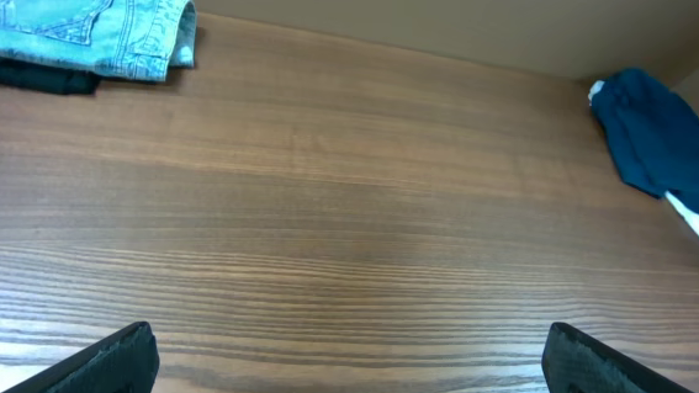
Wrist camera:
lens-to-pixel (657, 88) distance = 825 millimeters.
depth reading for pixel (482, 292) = 478 millimeters.
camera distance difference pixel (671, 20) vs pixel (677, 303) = 252 millimeters.
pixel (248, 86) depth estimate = 615 millimeters.
